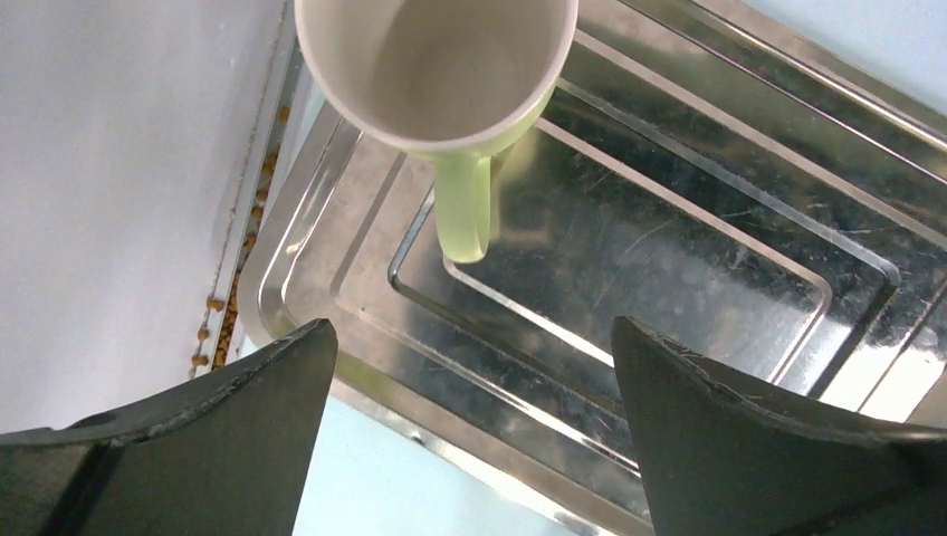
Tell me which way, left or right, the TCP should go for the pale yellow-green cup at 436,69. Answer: Left!
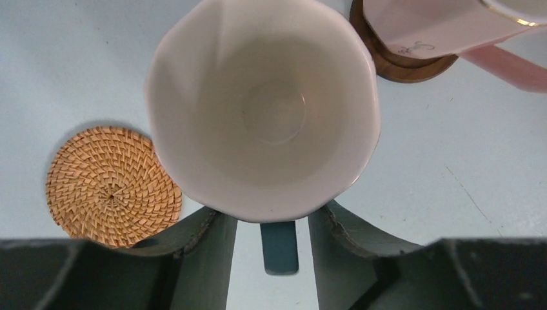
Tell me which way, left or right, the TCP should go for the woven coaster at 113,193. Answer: Left!
